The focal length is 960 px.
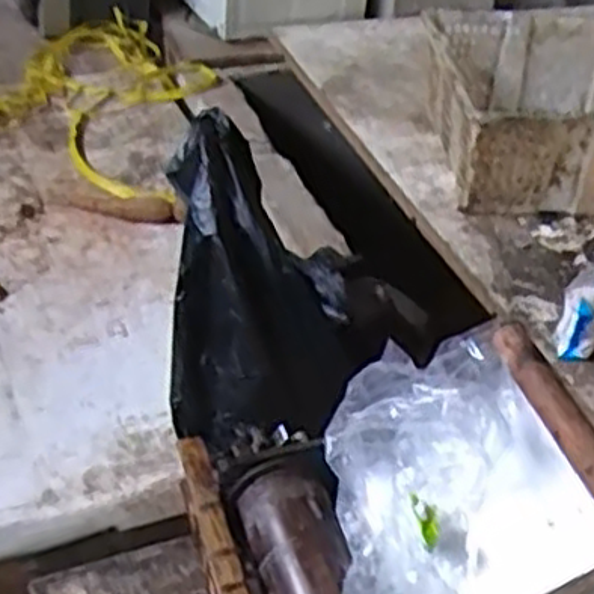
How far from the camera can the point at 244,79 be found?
163.8 cm

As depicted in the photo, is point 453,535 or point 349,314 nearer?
point 453,535

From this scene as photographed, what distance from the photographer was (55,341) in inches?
43.10

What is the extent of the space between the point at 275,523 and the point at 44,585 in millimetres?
315

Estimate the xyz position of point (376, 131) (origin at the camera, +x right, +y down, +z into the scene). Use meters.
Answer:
(0.121, -0.252, 1.449)

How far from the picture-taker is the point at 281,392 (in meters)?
0.910

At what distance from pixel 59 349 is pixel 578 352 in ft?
1.868

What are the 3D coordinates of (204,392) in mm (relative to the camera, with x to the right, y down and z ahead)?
(-87, 89, 931)

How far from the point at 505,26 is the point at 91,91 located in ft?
2.207

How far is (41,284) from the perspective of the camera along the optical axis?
117.1 centimetres

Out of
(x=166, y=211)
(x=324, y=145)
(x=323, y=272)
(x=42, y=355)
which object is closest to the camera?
(x=323, y=272)

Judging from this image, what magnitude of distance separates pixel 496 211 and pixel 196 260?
0.545 meters

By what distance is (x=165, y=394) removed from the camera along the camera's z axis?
3.303 feet

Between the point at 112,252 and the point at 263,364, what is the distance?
0.376 metres

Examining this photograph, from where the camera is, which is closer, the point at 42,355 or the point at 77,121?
the point at 42,355

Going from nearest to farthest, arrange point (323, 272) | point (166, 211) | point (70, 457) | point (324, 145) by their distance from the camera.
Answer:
point (323, 272)
point (70, 457)
point (166, 211)
point (324, 145)

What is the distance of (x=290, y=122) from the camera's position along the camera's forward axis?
1.663 m

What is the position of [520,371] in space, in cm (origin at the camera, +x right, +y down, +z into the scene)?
(13.2, 4.4, 56.9)

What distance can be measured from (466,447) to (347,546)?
9.0cm

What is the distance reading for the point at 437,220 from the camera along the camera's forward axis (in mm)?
1258

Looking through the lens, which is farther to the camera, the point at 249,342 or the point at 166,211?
the point at 166,211

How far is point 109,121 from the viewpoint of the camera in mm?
1559

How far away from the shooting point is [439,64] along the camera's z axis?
4.535ft
